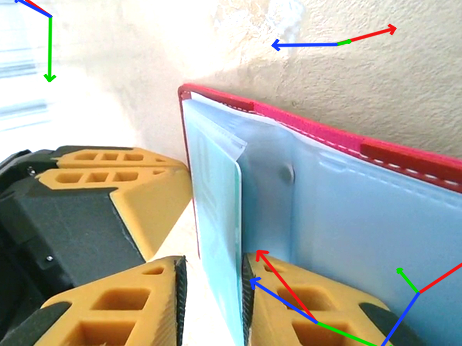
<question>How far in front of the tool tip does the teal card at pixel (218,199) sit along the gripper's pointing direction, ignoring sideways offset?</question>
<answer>2.3 cm.</answer>
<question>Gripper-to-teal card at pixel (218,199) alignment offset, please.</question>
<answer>Right by 0.1 cm, up by 1.0 cm.</answer>
